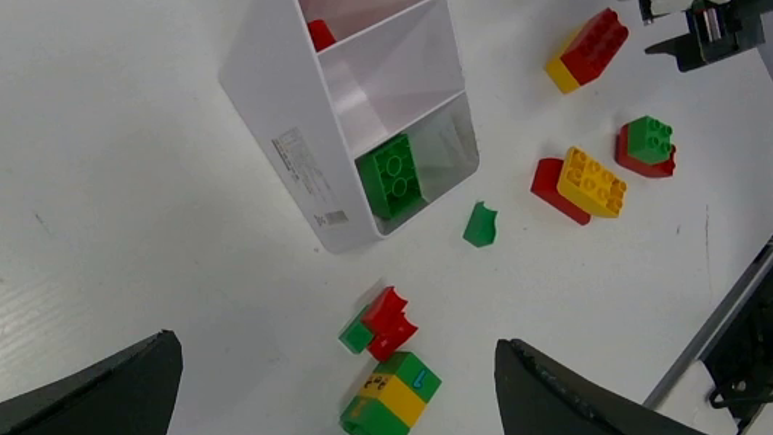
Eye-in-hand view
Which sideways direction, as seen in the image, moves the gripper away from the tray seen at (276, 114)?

right

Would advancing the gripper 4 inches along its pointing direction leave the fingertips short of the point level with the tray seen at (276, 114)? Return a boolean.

true

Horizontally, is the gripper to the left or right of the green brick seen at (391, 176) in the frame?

left

